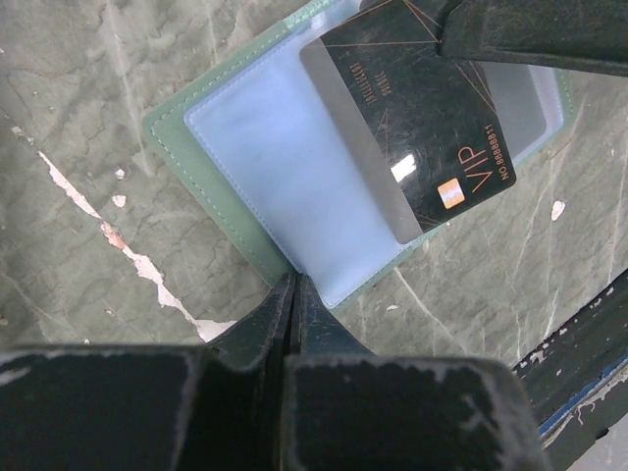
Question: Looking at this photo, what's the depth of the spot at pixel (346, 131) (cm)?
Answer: It's roughly 13.8 centimetres from the lens.

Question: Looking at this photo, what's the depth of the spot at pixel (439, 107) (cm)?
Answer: It's roughly 13.8 centimetres from the lens.

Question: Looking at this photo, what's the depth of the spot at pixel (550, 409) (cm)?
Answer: It's roughly 24.3 centimetres from the lens.

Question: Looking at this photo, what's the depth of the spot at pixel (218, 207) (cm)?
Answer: It's roughly 13.5 centimetres from the lens.

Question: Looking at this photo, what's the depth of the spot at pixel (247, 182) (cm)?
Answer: It's roughly 13.3 centimetres from the lens.

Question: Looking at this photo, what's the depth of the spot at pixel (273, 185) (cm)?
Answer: It's roughly 13.6 centimetres from the lens.

